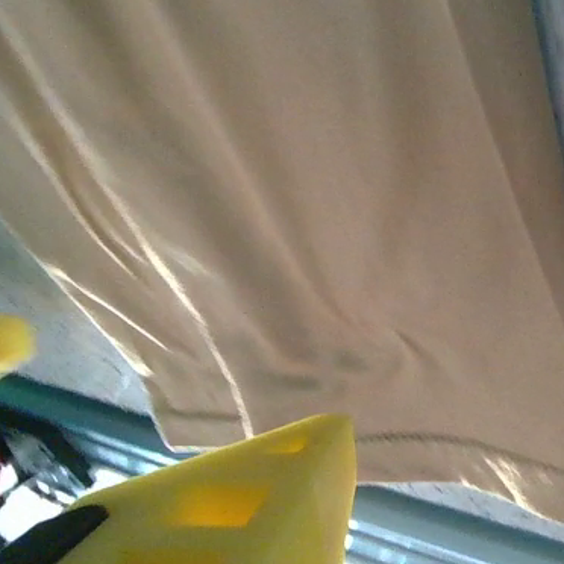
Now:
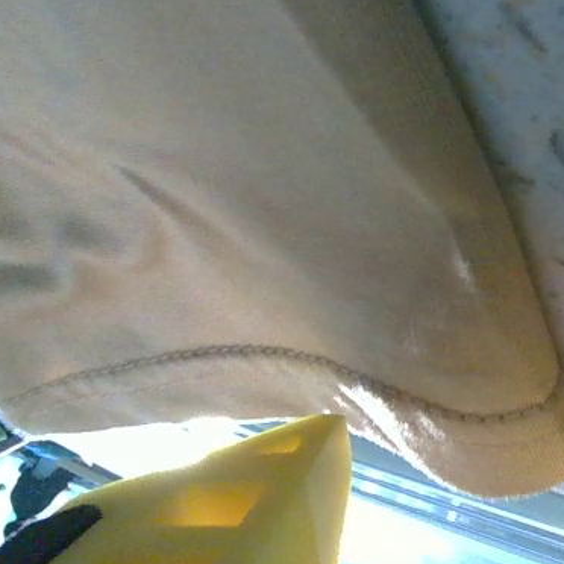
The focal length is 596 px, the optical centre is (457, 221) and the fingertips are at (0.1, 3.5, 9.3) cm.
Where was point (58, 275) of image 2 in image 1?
[323, 383]
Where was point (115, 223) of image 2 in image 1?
[372, 357]
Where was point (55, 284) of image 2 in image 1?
[318, 388]
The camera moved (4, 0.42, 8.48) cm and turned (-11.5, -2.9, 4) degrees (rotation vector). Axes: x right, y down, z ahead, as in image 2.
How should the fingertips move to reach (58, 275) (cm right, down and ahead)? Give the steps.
In image 1: (323, 383)
Lens distortion: small
Without the rotation = (323, 383) rotated by (11.5, 2.9, -4) degrees = (365, 266)
Parallax in x = 365 - 58 = 307 px
Pixels from centre = 365 - 457 = -92 px
Depth = (focal length * move right - pixels from centre * move ahead) / parallax = (596 * 4 - (-92) * 8.48) / 307 = (2384 - (-780.16)) / 307 = 3164.16 / 307 = 10.3 cm
Right of the camera = (x - centre x) * depth / focal length = (58 - 457) * 10.3 / 596 = -6.9 cm
Down from the camera = (y - centre y) * depth / focal length = (275 - 221) * 10.3 / 596 = 0.9 cm
From the fingertips = (right, down, depth) - fingertips = (-6.9, 0.9, 10.3) - (0.1, 3.5, 9.3) = (-7.0, -2.6, 1.0) cm
Between the fingers? no
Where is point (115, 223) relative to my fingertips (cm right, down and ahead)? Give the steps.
In image 1: (372, 357)
Lens distortion: small
Without the rotation = (372, 357) rotated by (11.5, 2.9, -4) degrees = (410, 239)
Parallax in x = 410 - 115 = 295 px
Pixels from centre = 410 - 457 = -47 px
Depth = (focal length * move right - pixels from centre * move ahead) / parallax = (596 * 4 - (-47) * 8.48) / 295 = (2384 - (-398.56)) / 295 = 2782.56 / 295 = 9.4 cm
Right of the camera = (x - centre x) * depth / focal length = (115 - 457) * 9.4 / 596 = -5.4 cm
Down from the camera = (y - centre y) * depth / focal length = (223 - 221) * 9.4 / 596 = 0.0 cm
From the fingertips = (right, down, depth) - fingertips = (-5.4, 0.0, 9.4) - (0.1, 3.5, 9.3) = (-5.5, -3.5, 0.1) cm
Between the fingers? no
